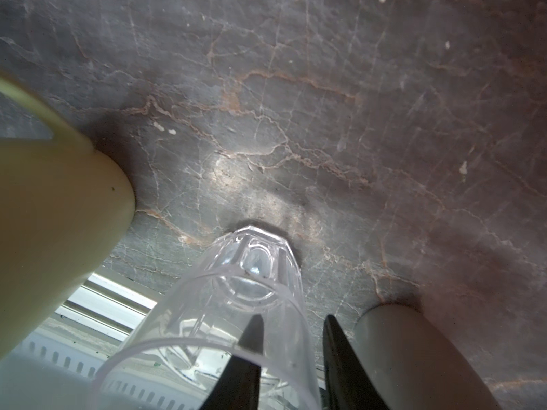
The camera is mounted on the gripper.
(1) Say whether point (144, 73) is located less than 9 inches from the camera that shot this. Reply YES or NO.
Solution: YES
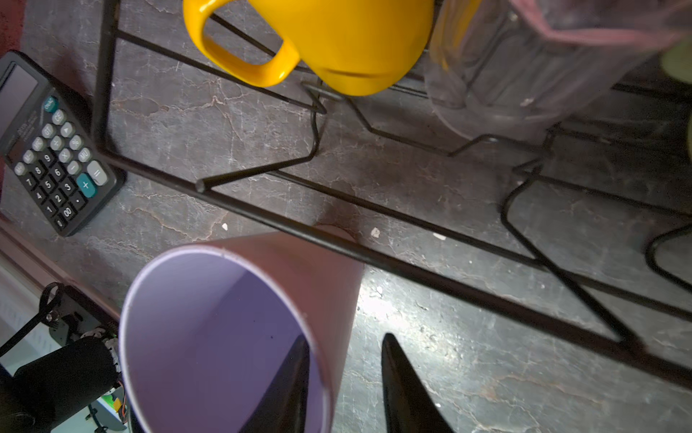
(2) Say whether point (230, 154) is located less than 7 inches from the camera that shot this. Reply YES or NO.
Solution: NO
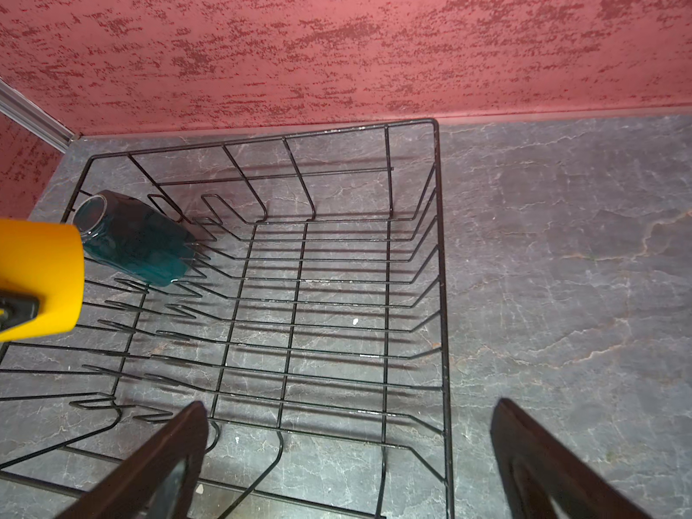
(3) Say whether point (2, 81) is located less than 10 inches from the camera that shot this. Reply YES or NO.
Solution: NO
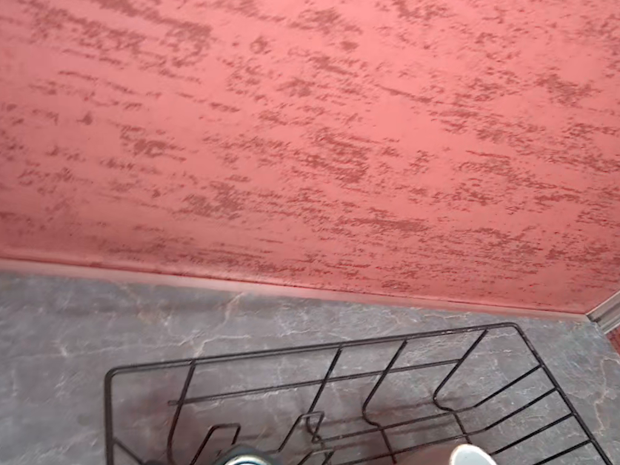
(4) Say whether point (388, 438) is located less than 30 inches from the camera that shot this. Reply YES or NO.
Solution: YES
